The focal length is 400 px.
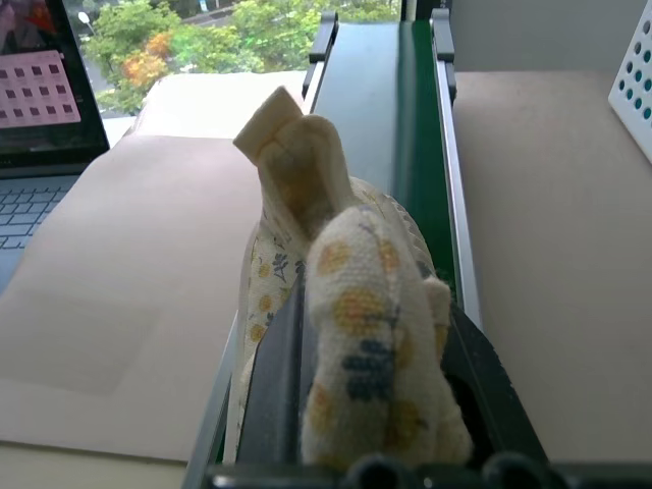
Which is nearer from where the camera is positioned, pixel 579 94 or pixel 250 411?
pixel 250 411

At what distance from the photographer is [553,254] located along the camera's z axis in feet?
0.843

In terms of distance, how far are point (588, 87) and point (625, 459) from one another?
345mm

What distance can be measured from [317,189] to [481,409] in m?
0.049

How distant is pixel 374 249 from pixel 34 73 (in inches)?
22.01

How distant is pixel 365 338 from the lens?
61 millimetres

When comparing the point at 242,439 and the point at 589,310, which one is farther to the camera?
the point at 589,310

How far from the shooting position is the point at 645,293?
233mm

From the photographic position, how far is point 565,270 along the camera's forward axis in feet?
0.814

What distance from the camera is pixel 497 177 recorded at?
309 mm

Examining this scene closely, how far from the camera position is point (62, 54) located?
1.459 ft

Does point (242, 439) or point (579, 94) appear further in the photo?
point (579, 94)

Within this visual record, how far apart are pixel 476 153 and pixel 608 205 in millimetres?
103

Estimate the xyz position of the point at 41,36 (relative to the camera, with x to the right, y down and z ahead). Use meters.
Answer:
(-0.313, -0.230, 0.436)

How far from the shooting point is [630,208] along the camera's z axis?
0.278 metres

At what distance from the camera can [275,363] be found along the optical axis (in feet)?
0.227

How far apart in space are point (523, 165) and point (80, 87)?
1.578 ft

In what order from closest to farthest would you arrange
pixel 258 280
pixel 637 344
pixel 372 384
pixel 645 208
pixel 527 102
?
pixel 372 384
pixel 258 280
pixel 637 344
pixel 645 208
pixel 527 102

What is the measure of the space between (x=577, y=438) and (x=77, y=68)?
56.1 centimetres

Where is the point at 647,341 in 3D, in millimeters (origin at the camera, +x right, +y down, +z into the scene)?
(173, 52, 214)

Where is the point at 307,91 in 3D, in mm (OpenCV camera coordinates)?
(-14, -111, 288)

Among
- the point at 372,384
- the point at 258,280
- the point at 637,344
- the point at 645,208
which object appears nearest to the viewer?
the point at 372,384

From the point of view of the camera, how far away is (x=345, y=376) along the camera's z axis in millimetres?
61
